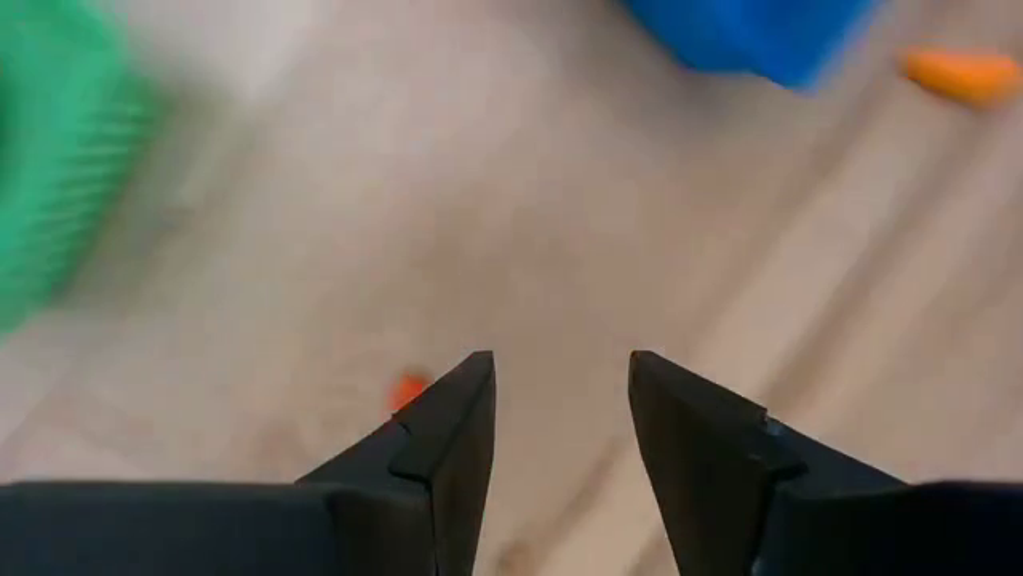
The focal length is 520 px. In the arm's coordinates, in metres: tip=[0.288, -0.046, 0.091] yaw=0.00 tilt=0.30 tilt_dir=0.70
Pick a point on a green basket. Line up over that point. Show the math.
Green basket: pixel (80, 106)
Going straight down, the gripper lands at: (486, 305)
Offset right in the picture ≈ -0.107 m
Offset up in the picture ≈ 0.061 m
Picture right, in the arm's axes = (cos(yaw), sin(yaw)) = (cos(0.00), sin(0.00)) = (1.000, 0.000)
Picture up, in the arm's axes = (-sin(yaw), cos(yaw)) = (0.000, 1.000)
Move = offset right · picture right + offset up · picture up = -0.107 · (1.000, 0.000) + 0.061 · (0.000, 1.000) = (-0.107, 0.061) m
Target = tip + move = (0.288, -0.046) + (-0.107, 0.061) = (0.181, 0.015) m
Length of the move = √((-0.107)² + 0.061²) = 0.123 m
Already lined up (within 0.02 m)? 0.123 ≥ 0.02, so no
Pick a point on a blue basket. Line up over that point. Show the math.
Blue basket: pixel (776, 53)
Going straight down, the gripper lands at: (486, 305)
Offset right in the picture ≈ 0.078 m
Offset up in the picture ≈ 0.082 m
Picture right, in the arm's axes = (cos(yaw), sin(yaw)) = (cos(0.00), sin(0.00)) = (1.000, 0.000)
Picture up, in the arm's axes = (-sin(yaw), cos(yaw)) = (0.000, 1.000)
Move = offset right · picture right + offset up · picture up = 0.078 · (1.000, 0.000) + 0.082 · (0.000, 1.000) = (0.078, 0.082) m
Target = tip + move = (0.288, -0.046) + (0.078, 0.082) = (0.366, 0.036) m
Length of the move = √(0.078² + 0.082²) = 0.113 m
Already lined up (within 0.02 m)? 0.113 ≥ 0.02, so no
